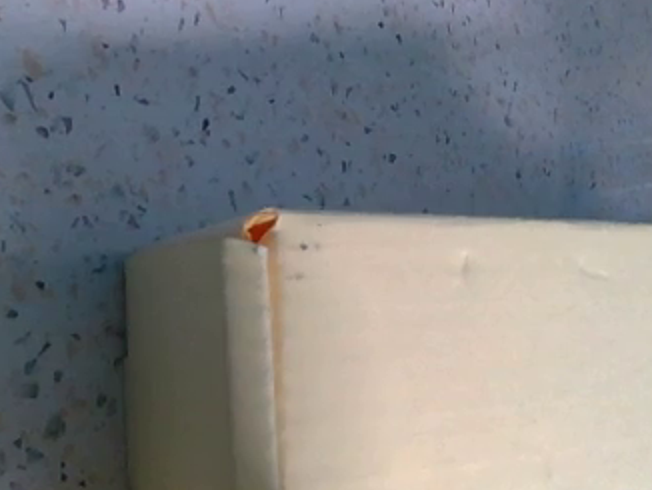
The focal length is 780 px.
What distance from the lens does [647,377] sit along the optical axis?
135 millimetres

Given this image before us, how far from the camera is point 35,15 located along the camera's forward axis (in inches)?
4.42

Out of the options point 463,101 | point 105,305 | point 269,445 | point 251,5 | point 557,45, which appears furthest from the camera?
point 557,45

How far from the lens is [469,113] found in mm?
230

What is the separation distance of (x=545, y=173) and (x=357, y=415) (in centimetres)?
19.5

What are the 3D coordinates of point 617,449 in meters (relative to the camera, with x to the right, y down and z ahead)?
(0.046, 0.033, 0.129)

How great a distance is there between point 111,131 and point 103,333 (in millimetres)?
32

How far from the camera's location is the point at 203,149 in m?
0.140

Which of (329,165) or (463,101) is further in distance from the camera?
(463,101)

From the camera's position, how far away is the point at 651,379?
0.442ft

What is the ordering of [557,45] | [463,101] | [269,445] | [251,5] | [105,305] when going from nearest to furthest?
[269,445], [105,305], [251,5], [463,101], [557,45]

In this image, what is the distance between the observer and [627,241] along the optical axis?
13.6 cm

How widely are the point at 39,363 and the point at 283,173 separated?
0.222ft

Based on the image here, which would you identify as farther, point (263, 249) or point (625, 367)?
point (625, 367)

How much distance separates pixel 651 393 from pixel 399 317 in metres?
0.054

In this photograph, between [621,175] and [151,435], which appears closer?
[151,435]

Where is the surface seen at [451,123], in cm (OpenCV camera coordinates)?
(3.4, -3.3, 22.2)

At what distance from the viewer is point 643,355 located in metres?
0.134

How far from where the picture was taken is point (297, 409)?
9.6cm

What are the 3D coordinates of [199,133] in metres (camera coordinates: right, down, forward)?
(-0.023, -0.020, 0.139)

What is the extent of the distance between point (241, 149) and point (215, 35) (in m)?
0.021

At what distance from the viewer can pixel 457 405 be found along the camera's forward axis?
0.111 metres

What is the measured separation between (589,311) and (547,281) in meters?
0.010
